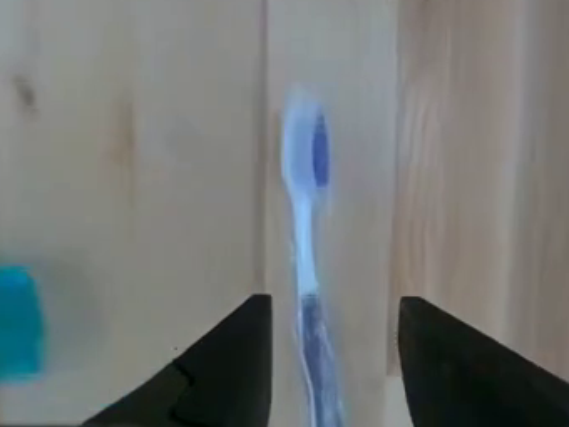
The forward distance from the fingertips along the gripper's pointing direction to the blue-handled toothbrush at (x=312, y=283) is 7 cm.
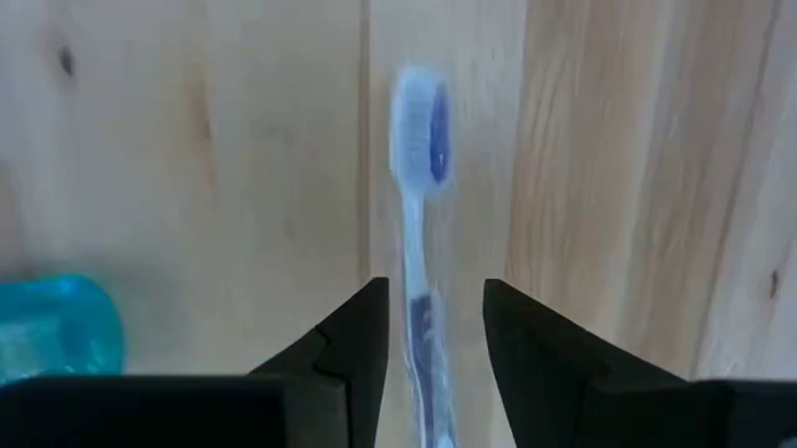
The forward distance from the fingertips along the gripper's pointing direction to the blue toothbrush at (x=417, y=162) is 2 cm.
